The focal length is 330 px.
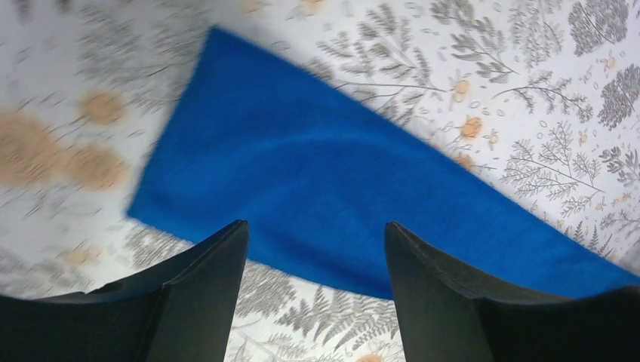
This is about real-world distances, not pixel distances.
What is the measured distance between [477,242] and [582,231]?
6.55 inches

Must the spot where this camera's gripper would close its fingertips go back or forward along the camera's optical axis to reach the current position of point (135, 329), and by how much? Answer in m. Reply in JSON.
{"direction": "back", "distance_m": 0.090}

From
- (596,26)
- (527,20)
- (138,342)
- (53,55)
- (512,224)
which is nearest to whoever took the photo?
(138,342)

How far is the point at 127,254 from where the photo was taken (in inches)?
9.00

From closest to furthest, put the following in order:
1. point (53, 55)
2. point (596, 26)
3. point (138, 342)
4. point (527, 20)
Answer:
point (138, 342)
point (53, 55)
point (527, 20)
point (596, 26)

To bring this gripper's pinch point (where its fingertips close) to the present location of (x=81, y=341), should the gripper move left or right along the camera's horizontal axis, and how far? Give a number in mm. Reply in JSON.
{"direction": "left", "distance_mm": 35}

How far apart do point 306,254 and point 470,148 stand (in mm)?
171

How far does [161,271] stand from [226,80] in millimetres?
149

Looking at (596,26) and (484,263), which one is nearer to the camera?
(596,26)

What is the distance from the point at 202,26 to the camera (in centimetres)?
19.1

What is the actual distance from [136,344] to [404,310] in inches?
3.36

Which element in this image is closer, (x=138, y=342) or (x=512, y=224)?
(x=138, y=342)

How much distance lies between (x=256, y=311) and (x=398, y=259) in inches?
7.87

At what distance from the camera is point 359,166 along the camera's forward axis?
25.5cm

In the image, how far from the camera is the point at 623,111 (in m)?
0.329

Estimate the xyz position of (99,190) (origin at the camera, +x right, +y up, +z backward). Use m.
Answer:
(-0.143, -0.004, -0.208)

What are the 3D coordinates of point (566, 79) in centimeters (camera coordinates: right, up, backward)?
(22.1, 9.4, -29.0)

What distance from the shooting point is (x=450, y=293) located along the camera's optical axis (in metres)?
0.074

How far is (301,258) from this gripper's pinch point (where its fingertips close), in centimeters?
13.0

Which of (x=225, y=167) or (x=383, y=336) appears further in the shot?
(x=383, y=336)

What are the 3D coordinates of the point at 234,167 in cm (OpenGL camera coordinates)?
(-6.0, 1.2, -22.5)

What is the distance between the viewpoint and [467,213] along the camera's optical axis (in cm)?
31.1

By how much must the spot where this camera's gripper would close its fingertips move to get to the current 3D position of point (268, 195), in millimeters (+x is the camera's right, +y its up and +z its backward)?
(-37, 11, -92)

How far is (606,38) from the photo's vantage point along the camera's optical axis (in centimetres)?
28.7

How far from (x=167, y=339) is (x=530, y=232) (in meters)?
0.381

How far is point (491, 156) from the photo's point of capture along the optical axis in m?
0.298

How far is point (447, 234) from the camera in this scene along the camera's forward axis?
314 millimetres
